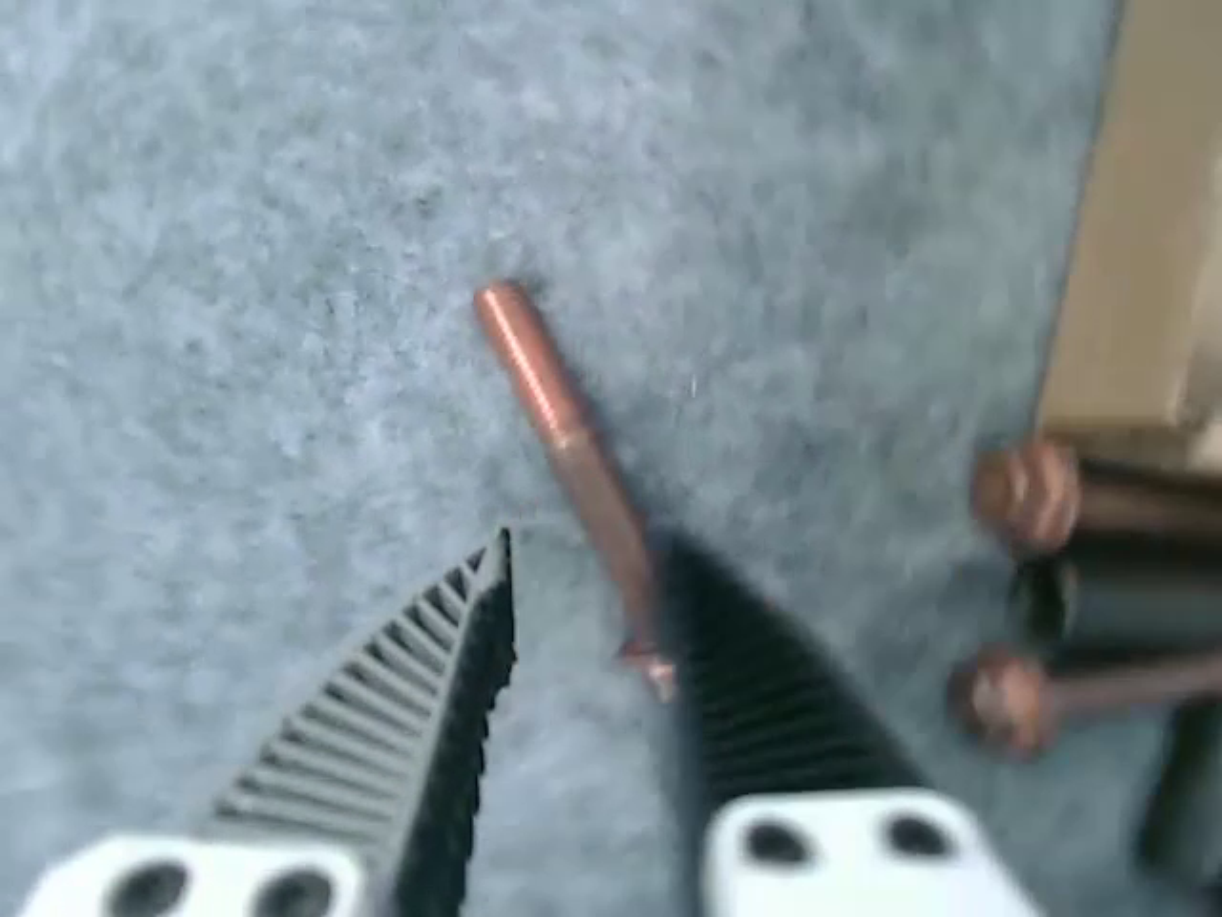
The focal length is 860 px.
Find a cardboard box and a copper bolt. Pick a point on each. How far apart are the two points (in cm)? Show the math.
Cardboard box: pixel (1131, 396), depth ~ 13.0 cm
Copper bolt: pixel (506, 314), depth ~ 13.2 cm
Gap in the image plane ~ 9.5 cm
Depth gap = 13.2 - 13.0 = 0.2 cm
Straight-line distance = sqrt(gap in the image plane**2 + depth gap**2) = sqrt(9.5**2 + 0.2**2) = 9.5 cm
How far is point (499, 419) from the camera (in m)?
0.138
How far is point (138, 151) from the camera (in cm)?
13.5
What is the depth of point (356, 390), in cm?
13.8
